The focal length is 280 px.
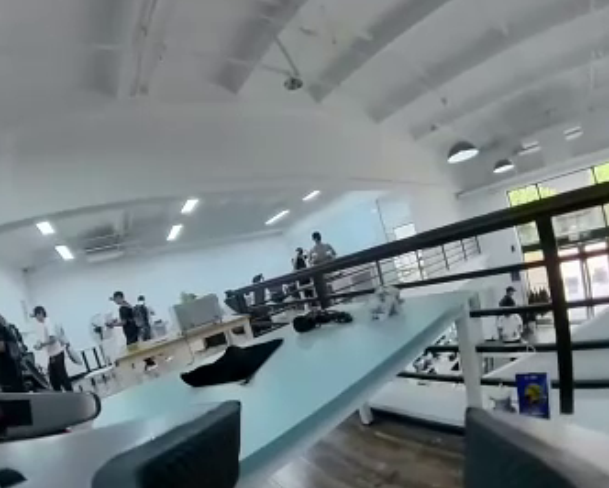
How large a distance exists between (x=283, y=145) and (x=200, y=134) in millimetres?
1186

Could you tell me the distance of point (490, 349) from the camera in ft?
3.265

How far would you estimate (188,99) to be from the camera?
3208mm

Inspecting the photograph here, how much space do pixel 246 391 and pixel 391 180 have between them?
17.335 feet

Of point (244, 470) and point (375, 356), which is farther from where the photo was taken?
point (375, 356)

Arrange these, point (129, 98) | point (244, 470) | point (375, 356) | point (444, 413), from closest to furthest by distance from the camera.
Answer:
1. point (244, 470)
2. point (375, 356)
3. point (444, 413)
4. point (129, 98)

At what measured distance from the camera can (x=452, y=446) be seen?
96.9 centimetres

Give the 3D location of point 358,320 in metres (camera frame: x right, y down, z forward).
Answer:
(0.204, 0.290, 1.012)

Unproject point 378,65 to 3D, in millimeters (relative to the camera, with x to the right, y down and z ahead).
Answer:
(1061, -2788, 3846)

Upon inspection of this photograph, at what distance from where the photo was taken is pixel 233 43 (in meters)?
2.858

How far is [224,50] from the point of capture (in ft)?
9.595

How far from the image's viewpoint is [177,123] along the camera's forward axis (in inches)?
122.38

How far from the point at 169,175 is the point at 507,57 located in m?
5.265

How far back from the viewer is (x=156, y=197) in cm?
281.8

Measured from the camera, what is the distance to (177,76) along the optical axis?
2.996 meters

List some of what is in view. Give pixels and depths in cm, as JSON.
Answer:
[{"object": "bag", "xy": [232, 360], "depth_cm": 87.4}]

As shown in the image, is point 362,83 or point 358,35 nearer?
point 358,35

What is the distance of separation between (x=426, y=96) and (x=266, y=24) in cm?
326.7
